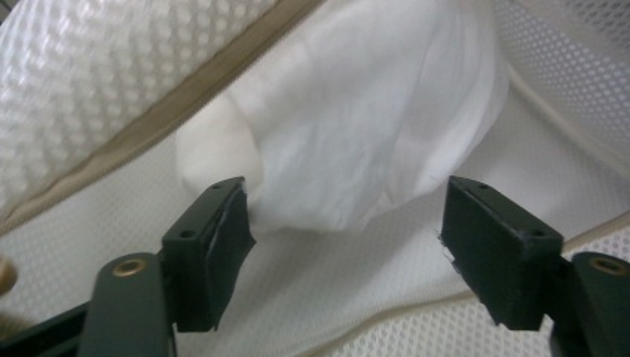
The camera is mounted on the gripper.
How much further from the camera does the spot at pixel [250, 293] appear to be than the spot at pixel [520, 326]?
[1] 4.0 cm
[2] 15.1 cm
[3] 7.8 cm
[3] 7.8 cm
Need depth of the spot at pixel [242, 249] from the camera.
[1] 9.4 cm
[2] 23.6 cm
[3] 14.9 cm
[1] 9.4 cm
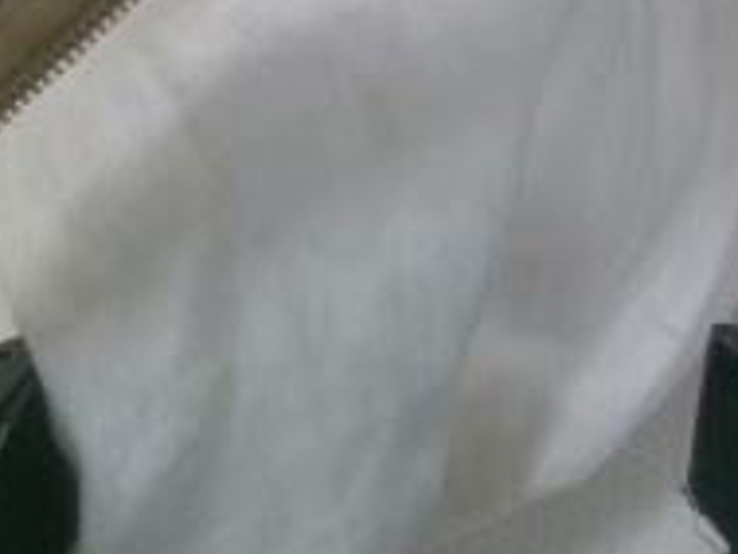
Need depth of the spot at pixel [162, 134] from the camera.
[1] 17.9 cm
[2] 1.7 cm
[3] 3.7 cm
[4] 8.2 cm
[4] 8.2 cm
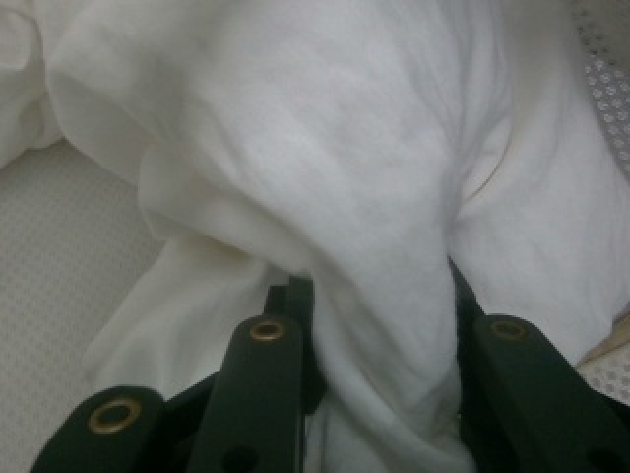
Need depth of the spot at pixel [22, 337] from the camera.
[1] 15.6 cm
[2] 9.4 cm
[1] 15.6 cm
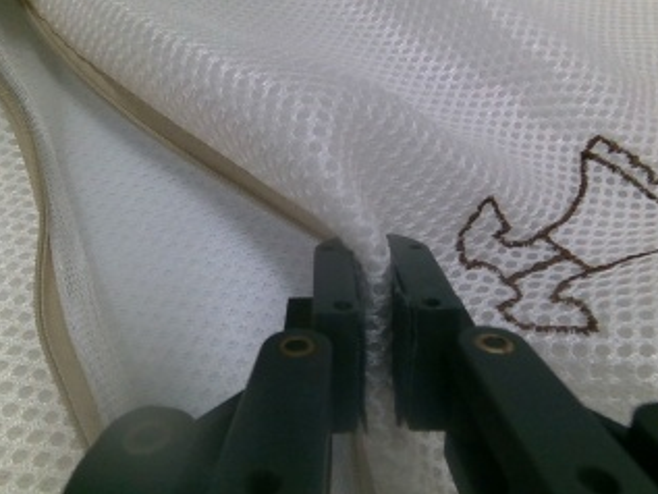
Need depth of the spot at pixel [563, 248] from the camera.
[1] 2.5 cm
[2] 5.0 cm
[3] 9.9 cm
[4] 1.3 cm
[3] 9.9 cm
